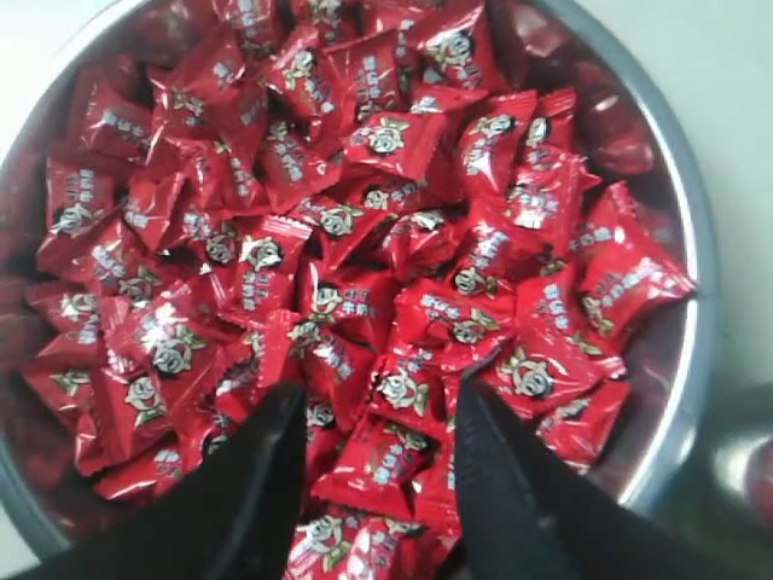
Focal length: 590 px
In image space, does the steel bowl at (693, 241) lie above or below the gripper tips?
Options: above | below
above
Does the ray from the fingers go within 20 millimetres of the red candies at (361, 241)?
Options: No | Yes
Yes
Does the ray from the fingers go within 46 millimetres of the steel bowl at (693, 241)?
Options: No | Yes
No
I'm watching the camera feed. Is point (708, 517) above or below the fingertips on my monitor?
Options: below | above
below
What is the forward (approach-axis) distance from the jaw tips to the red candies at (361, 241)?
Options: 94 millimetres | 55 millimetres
94 millimetres
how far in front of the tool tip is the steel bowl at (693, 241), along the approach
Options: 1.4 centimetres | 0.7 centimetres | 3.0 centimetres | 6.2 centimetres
6.2 centimetres
